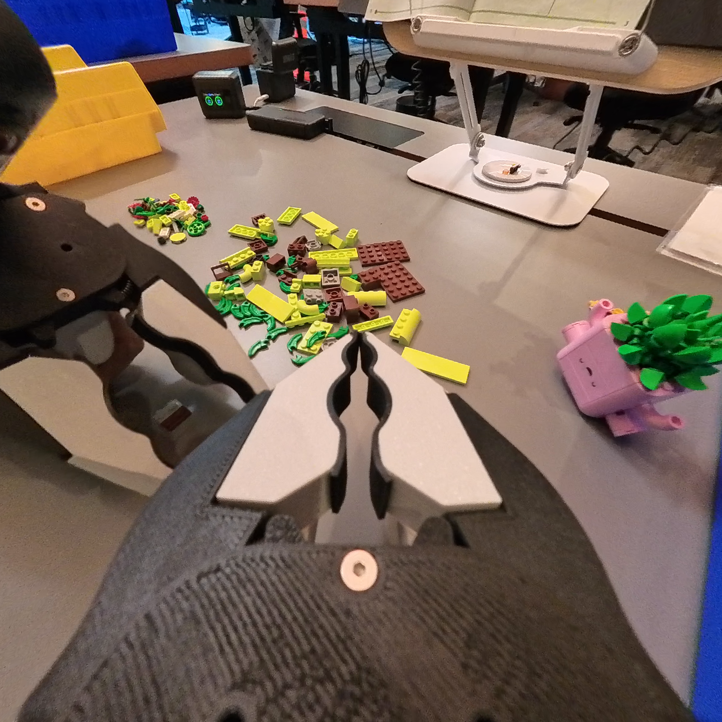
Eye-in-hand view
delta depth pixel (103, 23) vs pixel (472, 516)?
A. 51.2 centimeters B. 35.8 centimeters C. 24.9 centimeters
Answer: A. 51.2 centimeters
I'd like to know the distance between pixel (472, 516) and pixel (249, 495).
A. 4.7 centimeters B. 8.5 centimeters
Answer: A. 4.7 centimeters
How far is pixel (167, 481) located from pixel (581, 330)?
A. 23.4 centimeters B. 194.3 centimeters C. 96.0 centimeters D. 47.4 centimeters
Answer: A. 23.4 centimeters
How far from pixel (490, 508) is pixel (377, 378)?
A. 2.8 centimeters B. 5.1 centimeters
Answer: B. 5.1 centimeters
